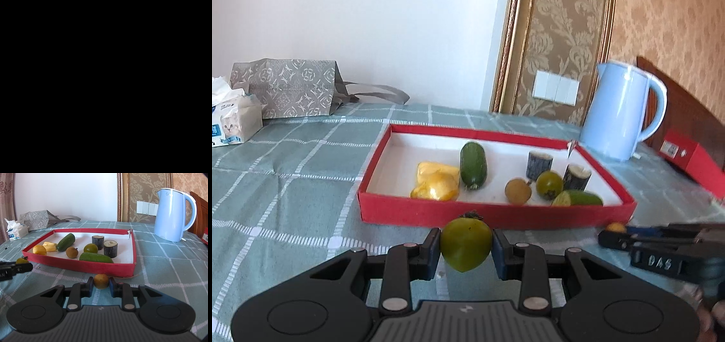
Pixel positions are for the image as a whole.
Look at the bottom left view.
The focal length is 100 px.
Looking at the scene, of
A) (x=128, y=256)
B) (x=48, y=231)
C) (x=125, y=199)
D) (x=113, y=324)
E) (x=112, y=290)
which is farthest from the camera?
(x=125, y=199)

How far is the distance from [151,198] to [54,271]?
700 mm

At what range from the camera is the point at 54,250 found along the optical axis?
27.3cm

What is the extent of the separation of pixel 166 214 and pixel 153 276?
12.15 inches

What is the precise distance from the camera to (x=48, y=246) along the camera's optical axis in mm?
265

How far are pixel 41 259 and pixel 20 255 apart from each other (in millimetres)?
162

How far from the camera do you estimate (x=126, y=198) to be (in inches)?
21.69

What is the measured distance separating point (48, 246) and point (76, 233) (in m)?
0.13

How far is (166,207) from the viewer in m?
0.30

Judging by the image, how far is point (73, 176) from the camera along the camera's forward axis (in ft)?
1.91

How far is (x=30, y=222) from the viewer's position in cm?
50.6

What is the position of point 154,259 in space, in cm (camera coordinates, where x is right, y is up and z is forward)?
(14.8, -1.0, 23.7)

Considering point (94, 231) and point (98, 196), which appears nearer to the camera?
point (94, 231)

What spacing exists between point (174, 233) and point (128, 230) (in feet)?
0.73

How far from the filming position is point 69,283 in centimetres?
17.8

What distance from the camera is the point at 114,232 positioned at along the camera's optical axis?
332 millimetres

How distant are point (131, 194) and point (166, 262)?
1.743 ft

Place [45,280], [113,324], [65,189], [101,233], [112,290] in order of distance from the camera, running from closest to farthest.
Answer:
[113,324] → [112,290] → [45,280] → [101,233] → [65,189]

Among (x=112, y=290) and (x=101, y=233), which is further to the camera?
(x=101, y=233)

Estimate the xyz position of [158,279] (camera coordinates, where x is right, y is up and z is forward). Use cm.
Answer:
(12.3, -5.1, 17.4)

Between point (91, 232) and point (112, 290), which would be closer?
point (112, 290)

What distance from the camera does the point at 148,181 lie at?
45.5cm

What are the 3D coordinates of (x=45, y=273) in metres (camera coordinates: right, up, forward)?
(-0.131, -0.043, 0.200)
